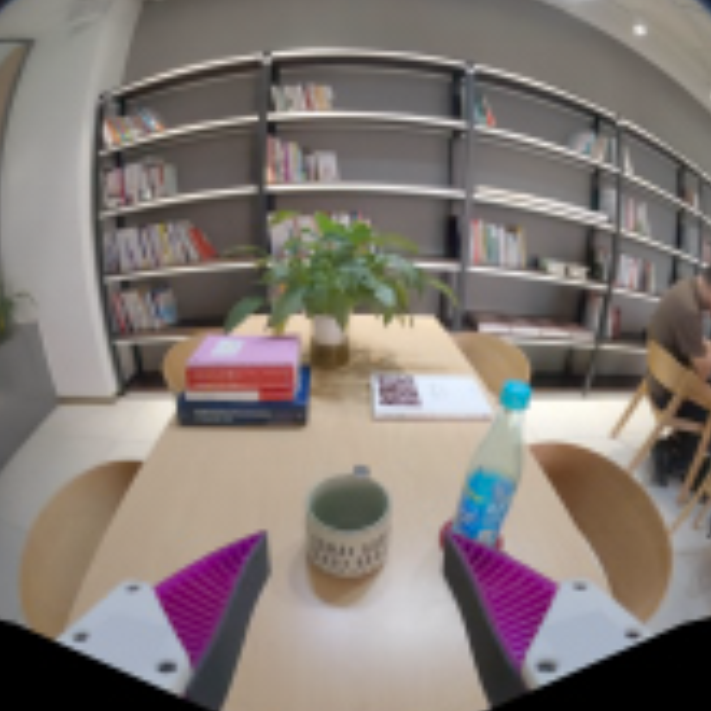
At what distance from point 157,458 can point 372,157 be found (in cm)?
200.9

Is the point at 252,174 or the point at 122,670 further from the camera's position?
the point at 252,174

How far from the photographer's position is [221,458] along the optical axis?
58.4 cm

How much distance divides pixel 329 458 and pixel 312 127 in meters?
2.001

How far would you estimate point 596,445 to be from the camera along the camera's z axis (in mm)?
1813

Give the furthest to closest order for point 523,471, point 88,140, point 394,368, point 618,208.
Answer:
point 618,208
point 88,140
point 394,368
point 523,471

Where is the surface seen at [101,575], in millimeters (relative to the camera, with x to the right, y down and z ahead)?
(-329, 273, 334)

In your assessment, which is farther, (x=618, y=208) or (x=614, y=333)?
(x=614, y=333)

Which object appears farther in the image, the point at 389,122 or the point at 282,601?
the point at 389,122

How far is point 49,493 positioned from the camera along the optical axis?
1.313 meters

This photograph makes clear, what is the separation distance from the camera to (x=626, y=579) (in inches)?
17.23

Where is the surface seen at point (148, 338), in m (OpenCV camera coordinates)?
(-1.240, -0.129, 2.027)

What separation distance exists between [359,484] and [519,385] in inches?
8.59

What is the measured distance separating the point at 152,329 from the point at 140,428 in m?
0.635

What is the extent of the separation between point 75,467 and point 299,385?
5.527 ft

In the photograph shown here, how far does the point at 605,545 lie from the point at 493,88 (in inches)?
95.30

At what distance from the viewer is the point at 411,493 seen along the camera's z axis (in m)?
0.524

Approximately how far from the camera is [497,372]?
1168 mm

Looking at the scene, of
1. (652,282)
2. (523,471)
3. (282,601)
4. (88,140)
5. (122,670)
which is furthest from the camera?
(652,282)

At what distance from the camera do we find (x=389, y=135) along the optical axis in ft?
6.377

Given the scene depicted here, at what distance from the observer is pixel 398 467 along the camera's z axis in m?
0.582

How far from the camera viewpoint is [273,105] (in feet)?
5.733

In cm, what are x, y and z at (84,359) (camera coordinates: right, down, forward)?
(-177.5, -1.8, 199.7)
